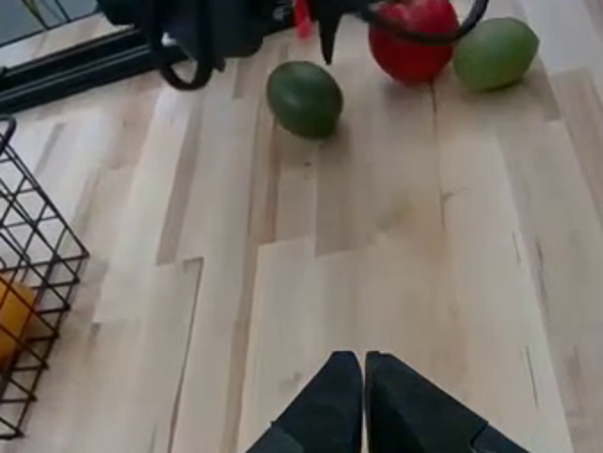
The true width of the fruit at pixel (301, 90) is 5.9 cm.
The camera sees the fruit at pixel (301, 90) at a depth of 43.7 cm.
